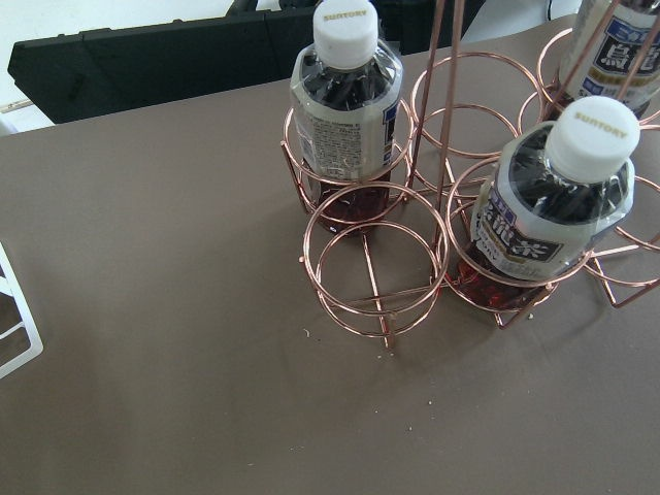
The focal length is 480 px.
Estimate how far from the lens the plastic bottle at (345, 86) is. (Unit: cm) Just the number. 24.6
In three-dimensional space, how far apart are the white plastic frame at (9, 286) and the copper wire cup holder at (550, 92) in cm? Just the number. 46.7
